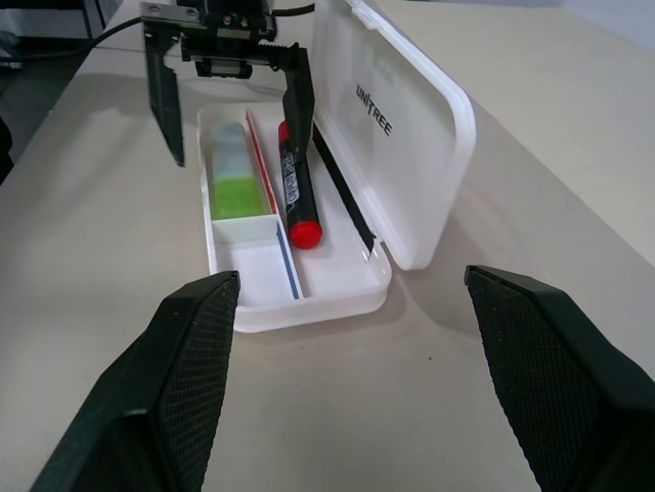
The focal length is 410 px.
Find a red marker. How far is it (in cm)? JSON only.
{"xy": [303, 224], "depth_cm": 21.1}
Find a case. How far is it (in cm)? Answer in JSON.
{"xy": [392, 148], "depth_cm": 20.1}
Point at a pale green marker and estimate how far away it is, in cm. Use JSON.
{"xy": [237, 197], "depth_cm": 22.4}
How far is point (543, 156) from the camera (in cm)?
33.3
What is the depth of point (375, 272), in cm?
21.1
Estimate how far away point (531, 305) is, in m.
0.07
